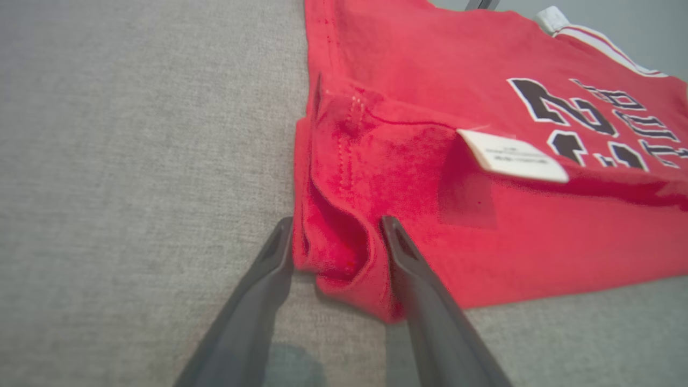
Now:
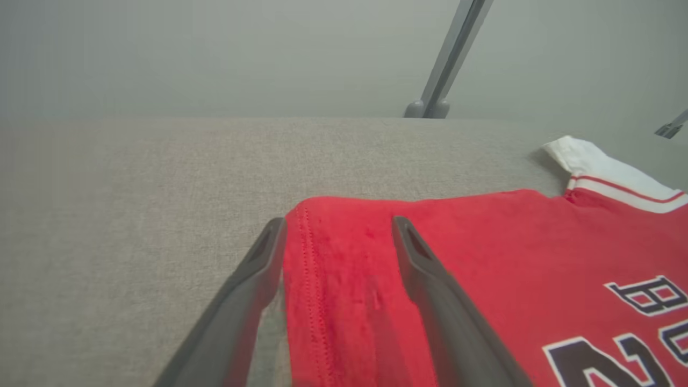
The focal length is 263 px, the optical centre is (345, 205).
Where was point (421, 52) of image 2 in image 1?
out of view
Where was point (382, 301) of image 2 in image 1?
[410, 64]
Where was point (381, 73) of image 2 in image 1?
out of view
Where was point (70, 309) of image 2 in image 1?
[124, 16]
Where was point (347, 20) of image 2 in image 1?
out of view
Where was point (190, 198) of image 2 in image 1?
out of view
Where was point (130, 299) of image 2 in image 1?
[180, 20]
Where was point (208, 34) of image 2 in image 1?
out of view
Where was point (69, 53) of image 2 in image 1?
out of view
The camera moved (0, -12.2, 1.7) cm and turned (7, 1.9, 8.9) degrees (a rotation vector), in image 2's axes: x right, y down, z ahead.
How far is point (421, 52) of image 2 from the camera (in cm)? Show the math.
In image 1: out of view, so can't triangulate
Estimated depth: about 52.7 cm
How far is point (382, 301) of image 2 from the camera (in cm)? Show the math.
In image 1: (410, 64)
Lens distortion: small
With the camera's turn undone = (410, 64) rotated by (-7, -1.9, -8.9) degrees = (379, 97)
Parallax in y = 97 - 301 = -204 px
Pixels from centre = 97 - 205 = -108 px
Depth = (focal length * move down - pixels from centre * move ahead) / parallax = (263 * (-12.2) - (-108) * 1.7) / (-204) = (-3208.6 - (-183.6)) / (-204) = -3025 / (-204) = 14.8 cm
